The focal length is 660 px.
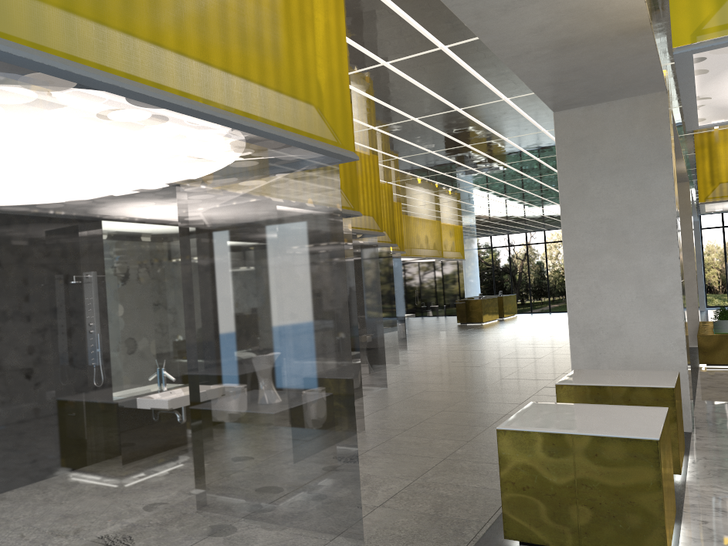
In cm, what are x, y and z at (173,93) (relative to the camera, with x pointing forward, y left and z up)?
(432, 127, 122)

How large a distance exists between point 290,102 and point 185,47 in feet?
4.71

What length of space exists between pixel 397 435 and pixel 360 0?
7.04m

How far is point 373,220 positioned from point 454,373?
214 inches

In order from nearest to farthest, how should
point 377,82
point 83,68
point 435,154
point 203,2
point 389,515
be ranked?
point 83,68 < point 203,2 < point 389,515 < point 377,82 < point 435,154

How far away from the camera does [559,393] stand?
9.37 m

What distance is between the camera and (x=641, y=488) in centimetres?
619

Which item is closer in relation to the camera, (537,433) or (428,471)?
(537,433)

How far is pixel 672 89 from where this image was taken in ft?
45.8

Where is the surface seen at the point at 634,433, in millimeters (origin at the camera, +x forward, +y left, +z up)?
(6355, -2260, -1394)

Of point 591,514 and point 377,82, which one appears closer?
point 591,514

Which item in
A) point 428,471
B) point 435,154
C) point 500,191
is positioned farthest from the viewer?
point 500,191

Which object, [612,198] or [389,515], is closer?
[389,515]

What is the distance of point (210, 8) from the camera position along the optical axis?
4783 millimetres

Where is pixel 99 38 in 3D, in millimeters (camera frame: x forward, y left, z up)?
(3720, 1547, 1404)

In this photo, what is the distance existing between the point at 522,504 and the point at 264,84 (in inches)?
176

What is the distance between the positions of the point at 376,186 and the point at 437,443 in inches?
310

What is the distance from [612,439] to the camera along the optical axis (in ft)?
20.6

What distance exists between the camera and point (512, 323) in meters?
41.1

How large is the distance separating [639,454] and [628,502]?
1.41 ft

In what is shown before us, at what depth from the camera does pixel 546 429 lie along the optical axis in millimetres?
6554

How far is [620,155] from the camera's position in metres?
12.0

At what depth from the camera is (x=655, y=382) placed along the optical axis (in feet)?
30.4
